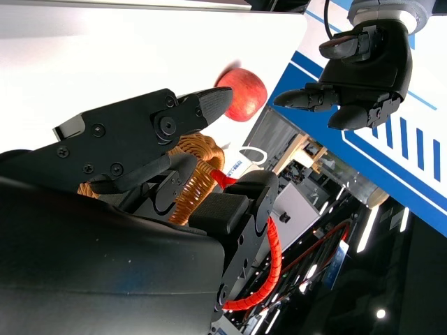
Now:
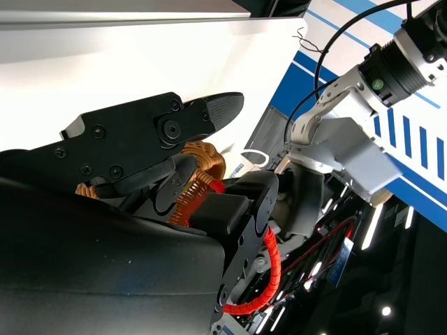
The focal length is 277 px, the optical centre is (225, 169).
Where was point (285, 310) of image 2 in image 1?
[280, 313]
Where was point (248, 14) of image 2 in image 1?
[249, 7]
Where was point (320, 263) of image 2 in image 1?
[315, 266]
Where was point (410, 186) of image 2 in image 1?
[406, 187]
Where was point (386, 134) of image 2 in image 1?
[383, 135]
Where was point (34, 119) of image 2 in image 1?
[30, 101]
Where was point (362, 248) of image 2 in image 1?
[358, 251]
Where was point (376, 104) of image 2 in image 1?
moved
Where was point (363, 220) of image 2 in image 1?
[359, 223]
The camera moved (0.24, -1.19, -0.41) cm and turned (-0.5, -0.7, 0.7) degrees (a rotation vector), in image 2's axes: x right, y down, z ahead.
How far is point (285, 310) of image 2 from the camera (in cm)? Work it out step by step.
Same point in image 1: (280, 313)
Lens distortion: small
Corrected for the turn = (280, 313) rotated by (0.5, 0.7, -0.7) degrees = (285, 310)
Parallax in x = 285 - 285 = 0 px, too small to triangulate
Estimated depth: about 460.2 cm
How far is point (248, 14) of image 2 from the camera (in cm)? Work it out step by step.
Same point in image 1: (249, 7)
Lens distortion: small
Corrected for the turn = (249, 7) rotated by (0.5, 0.7, -0.7) degrees = (251, 3)
Parallax in y = 3 - 14 = -11 px
Pixels from centre = 3 - 169 = -166 px
Depth = (focal length * move down - pixels from centre * move ahead) / parallax = (277 * (-1.19) - (-166) * (-0.41)) / (-11) = (-329.63 - 68.06) / (-11) = -397.69 / (-11) = 36.2 cm
